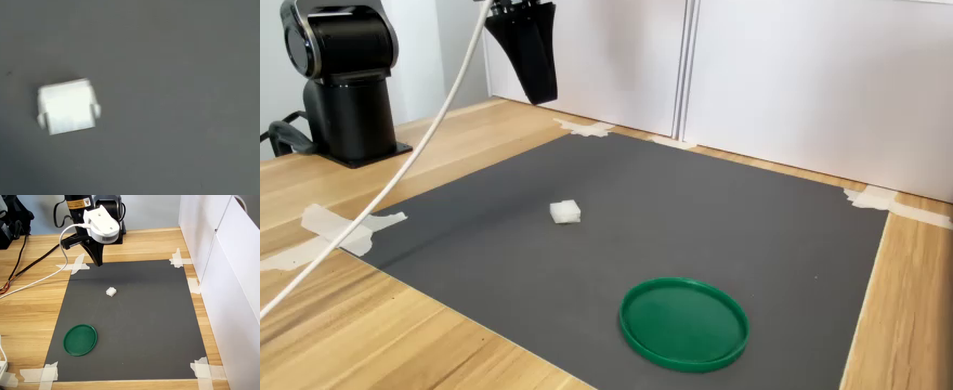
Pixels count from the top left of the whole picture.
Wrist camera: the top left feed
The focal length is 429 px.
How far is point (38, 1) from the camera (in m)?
0.21
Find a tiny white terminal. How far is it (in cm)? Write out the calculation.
Location: (67, 106)
Edges: (38, 112), (97, 101)
Span in the image = √((97 − 38)² + (112 − 101)²) = 60 px
Real span ≈ 3.0 cm
Depth = focal length × real span / span in the image = 429 × 3.0 / 60 = 21.4 cm
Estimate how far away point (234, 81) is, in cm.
23.2
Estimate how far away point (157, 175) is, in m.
0.24
